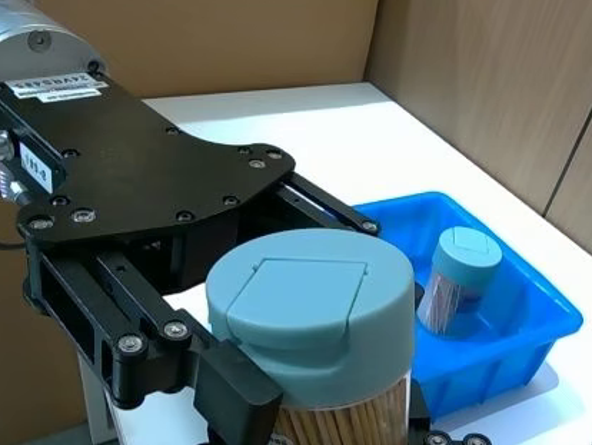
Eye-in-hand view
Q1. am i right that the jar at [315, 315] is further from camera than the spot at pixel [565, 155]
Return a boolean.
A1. false

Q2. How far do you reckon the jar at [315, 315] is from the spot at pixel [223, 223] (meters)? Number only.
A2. 0.052

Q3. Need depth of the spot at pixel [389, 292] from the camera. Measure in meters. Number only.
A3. 0.131

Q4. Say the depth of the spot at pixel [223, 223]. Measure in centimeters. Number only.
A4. 16.0

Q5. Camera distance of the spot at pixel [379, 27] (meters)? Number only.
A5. 0.841

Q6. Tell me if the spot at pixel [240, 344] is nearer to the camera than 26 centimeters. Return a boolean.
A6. true

